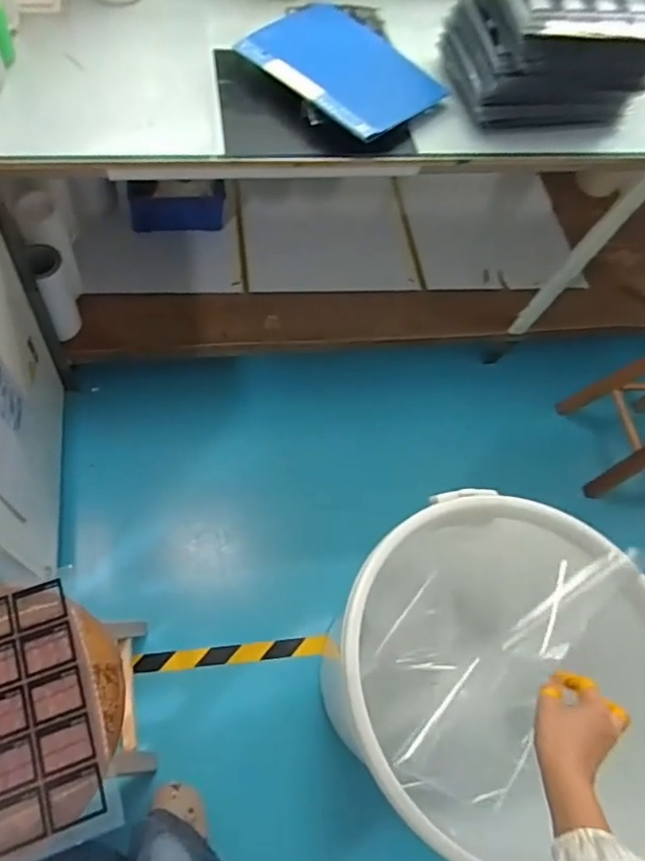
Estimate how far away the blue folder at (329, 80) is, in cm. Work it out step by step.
Endpoints: (234, 46), (445, 96)
True size ≈ 38.3 cm
Size in the image = √((445 − 234)² + (96 − 46)²) = 217 px
Focal length ≈ 560 px
Distance from the camera = focal length × true size ÷ size in the image = 560 × 38.3 ÷ 217 = 98.8 cm
